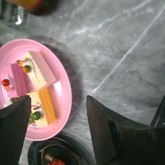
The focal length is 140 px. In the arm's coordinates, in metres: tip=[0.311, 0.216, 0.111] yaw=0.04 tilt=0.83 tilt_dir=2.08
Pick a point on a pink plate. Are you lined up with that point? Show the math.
Pink plate: at (63, 90)
Spot straight below the gripper: (85, 84)
Offset right in the picture ~ -0.042 m
Offset up in the picture ~ -0.013 m
Picture right, in the arm's axes = (cos(yaw), sin(yaw)) = (cos(0.04), sin(0.04)) = (0.999, 0.040)
Picture up, in the arm's axes = (-sin(yaw), cos(yaw)) = (-0.040, 0.999)
Move = offset right * picture right + offset up * picture up = -0.042 * (0.999, 0.040) + (-0.013) * (-0.040, 0.999) = (-0.041, -0.015) m
Target = tip + move = (0.311, 0.216) + (-0.041, -0.015) = (0.270, 0.201) m
Distance to move = sqrt((-0.041)**2 + (-0.015)**2) = 0.044 m
Lined up (within 0.02 m)? 0.044 >= 0.02, so no
